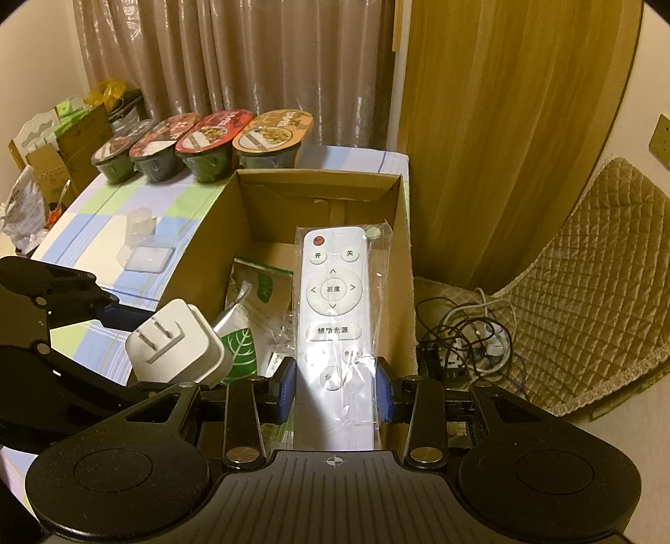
How far from the camera would you say pixel (179, 468) is?

approx. 1.8 inches

Need the farther of pixel (428, 166) and pixel (120, 378) from the camera.

pixel (428, 166)

Answer this for the image: pixel (454, 69) closer to the camera than pixel (166, 81)? (Y/N)

Y

What's the depth of pixel (506, 47) in this frame?

approx. 15.1 inches

